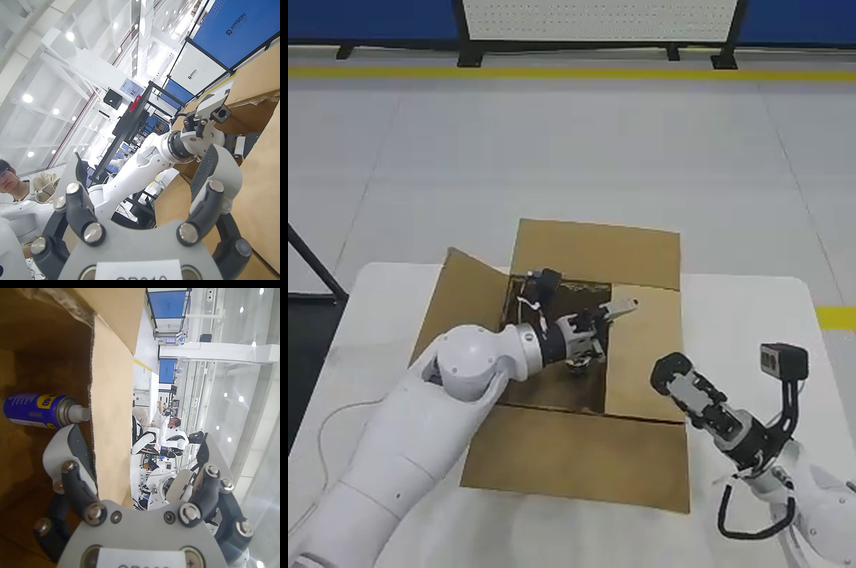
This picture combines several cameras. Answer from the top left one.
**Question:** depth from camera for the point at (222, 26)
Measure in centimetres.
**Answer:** Maybe 180.0 centimetres.

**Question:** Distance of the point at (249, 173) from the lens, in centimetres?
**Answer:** It's 16.4 centimetres away.

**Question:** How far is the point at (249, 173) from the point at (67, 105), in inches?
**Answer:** Roughly 228.8 inches.

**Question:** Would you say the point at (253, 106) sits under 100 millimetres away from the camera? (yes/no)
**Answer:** No

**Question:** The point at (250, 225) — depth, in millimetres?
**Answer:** Roughly 130 millimetres.

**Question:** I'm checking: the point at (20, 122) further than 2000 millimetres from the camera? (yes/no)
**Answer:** Yes

